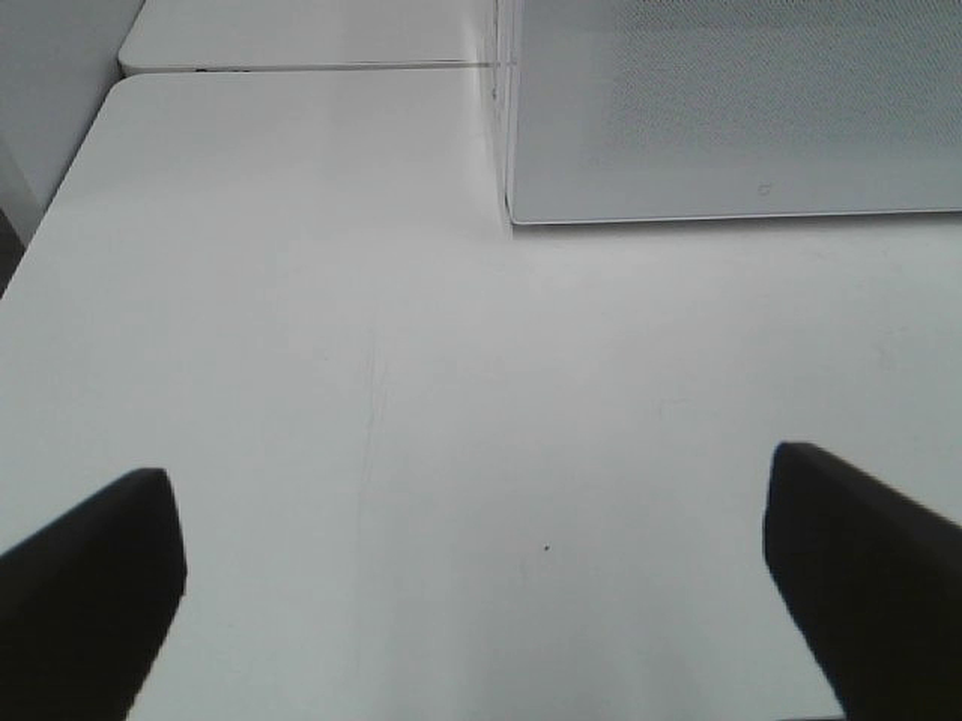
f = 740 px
What distance lies between the microwave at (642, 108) and the tips of the gripper? Use m. No need to be exact. Tell me briefly.
=> It's 0.39 meters.
